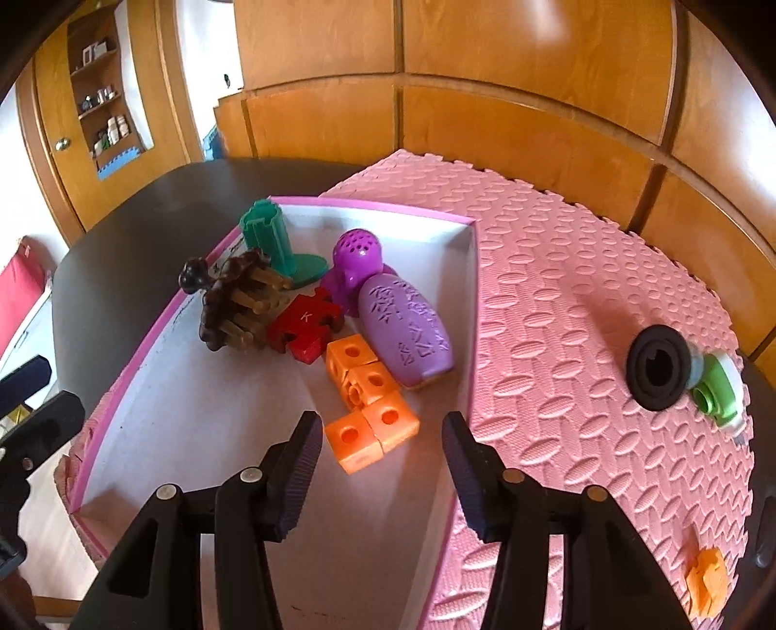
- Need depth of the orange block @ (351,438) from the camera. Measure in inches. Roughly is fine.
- 5 in.
